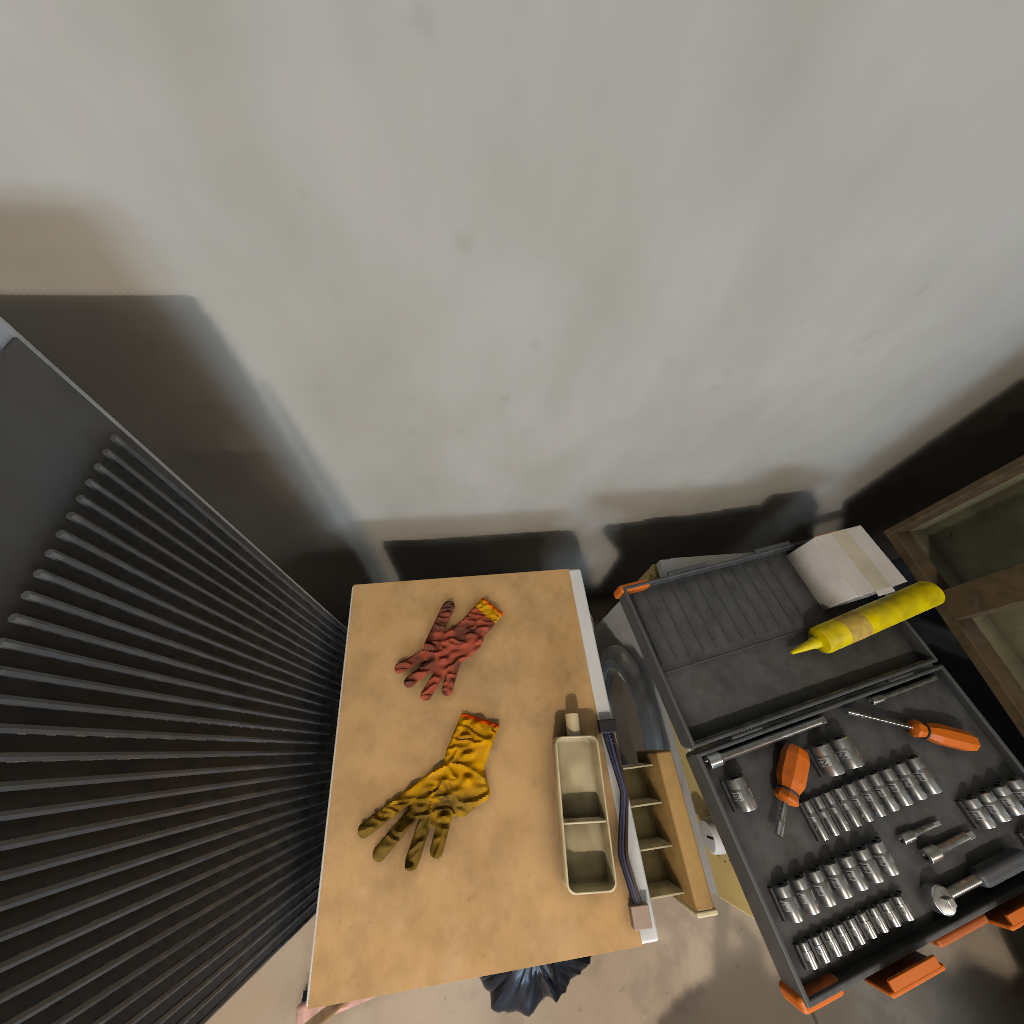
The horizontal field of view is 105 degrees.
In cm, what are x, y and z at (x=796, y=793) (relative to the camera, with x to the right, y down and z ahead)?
(44.2, 43.7, 60.3)

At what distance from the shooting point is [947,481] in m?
1.114

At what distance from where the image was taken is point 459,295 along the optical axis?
51.2 centimetres

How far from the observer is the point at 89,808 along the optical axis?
317 mm

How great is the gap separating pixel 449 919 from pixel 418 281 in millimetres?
899

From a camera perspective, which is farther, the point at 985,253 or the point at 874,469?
the point at 874,469

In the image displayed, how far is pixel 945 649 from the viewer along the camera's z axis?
1359 millimetres

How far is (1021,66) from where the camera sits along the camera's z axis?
0.380 metres

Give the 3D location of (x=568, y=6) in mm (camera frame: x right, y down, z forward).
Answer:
(47, -416, 319)

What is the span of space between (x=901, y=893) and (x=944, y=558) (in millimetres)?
698

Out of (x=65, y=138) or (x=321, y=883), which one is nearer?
(x=65, y=138)

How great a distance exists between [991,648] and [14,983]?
1382 millimetres

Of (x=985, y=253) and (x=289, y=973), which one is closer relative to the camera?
(x=985, y=253)

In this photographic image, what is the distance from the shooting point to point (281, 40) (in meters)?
0.319

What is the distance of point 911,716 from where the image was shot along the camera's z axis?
705 millimetres

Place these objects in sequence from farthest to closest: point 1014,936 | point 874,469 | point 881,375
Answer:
point 1014,936, point 874,469, point 881,375

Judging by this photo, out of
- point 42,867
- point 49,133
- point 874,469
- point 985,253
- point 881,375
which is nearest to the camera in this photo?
point 42,867

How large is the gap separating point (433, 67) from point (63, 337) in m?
0.563

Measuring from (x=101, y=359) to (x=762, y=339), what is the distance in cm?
97.4

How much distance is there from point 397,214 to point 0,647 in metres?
0.497

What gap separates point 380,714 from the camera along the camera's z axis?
70.6 centimetres

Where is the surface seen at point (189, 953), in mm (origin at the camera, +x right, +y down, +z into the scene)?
(-328, 449, 395)

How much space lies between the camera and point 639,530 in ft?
3.848
